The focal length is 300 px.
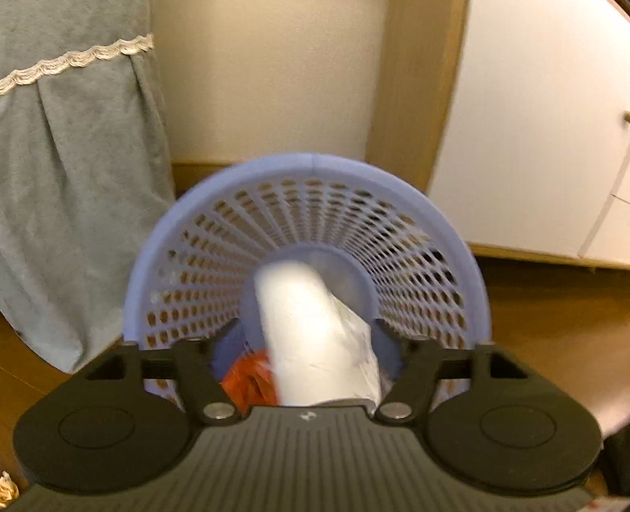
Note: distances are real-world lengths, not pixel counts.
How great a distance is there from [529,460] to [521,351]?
17.98 inches

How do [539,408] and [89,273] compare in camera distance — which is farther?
[89,273]

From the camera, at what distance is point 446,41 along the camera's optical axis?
248mm

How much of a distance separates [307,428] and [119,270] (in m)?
0.38

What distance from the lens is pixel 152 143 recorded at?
31.4cm

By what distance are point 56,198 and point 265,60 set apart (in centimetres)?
42.9

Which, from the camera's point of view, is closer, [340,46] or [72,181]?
[72,181]

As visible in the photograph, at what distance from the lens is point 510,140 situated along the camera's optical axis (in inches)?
10.51

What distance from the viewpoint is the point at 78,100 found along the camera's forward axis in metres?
0.20

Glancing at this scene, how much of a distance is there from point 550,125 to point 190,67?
600 millimetres

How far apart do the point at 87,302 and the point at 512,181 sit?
55.7 centimetres

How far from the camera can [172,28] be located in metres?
0.41

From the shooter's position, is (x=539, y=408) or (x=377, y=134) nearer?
(x=539, y=408)

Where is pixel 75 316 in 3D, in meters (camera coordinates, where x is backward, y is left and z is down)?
(-0.292, 0.309, 0.079)

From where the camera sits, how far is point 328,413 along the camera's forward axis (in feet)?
0.20

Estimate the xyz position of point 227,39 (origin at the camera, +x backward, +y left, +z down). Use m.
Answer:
(-0.438, 0.162, -0.404)

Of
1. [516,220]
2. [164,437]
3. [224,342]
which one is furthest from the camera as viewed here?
[516,220]

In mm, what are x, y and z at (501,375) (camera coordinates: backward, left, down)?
(-74, -57, 36)

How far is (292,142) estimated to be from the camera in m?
0.58

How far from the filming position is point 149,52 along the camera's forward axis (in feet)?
0.86

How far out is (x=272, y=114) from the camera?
539mm

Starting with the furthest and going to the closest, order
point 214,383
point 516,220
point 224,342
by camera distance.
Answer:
point 516,220 → point 224,342 → point 214,383

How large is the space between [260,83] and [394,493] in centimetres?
60.1
